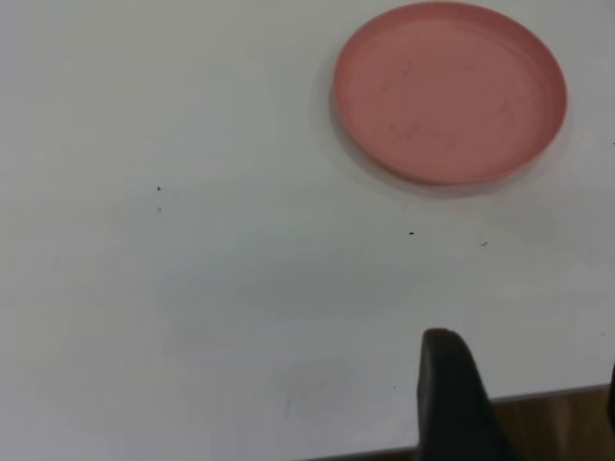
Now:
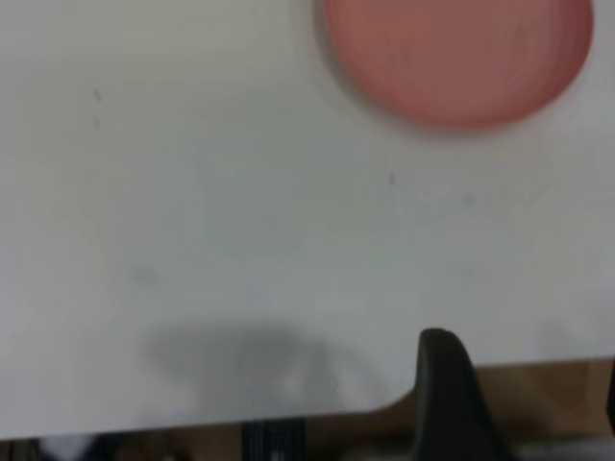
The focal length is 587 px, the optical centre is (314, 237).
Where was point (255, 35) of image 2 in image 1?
[284, 139]
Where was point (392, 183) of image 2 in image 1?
[411, 239]
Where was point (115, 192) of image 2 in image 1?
[175, 266]
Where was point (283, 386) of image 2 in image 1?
[331, 424]
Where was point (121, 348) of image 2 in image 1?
[181, 397]
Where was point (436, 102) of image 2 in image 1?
[440, 171]
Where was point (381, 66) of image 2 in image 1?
[390, 150]
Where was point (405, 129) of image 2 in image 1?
[416, 195]
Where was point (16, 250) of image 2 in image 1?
[92, 319]
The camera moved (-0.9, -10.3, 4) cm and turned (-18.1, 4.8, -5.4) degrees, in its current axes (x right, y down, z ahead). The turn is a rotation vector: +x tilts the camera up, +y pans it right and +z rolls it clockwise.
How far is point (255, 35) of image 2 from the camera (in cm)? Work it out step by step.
In image 1: (284, 139)
Lens distortion: small
With the camera's turn undone = (284, 139) rotated by (18.1, -4.8, 5.4) degrees = (248, -76)
Shift in y = -76 - 35 = -111 px
Pixels from centre = -76 - 237 = -313 px
Depth = (focal length · move down - pixels from centre · move ahead) / shift = (587 · (-10.3) - (-313) · 4) / (-111) = (-6046.1 - (-1252)) / (-111) = -4794.1 / (-111) = 43.2 cm
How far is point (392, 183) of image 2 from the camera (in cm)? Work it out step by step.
In image 1: (411, 239)
Lens distortion: small
With the camera's turn undone = (411, 239) rotated by (18.1, -4.8, 5.4) degrees = (373, 56)
Shift in y = 56 - 183 = -127 px
Pixels from centre = 56 - 237 = -181 px
Depth = (focal length · move down - pixels from centre · move ahead) / shift = (587 · (-10.3) - (-181) · 4) / (-127) = (-6046.1 - (-724)) / (-127) = -5322.1 / (-127) = 41.9 cm
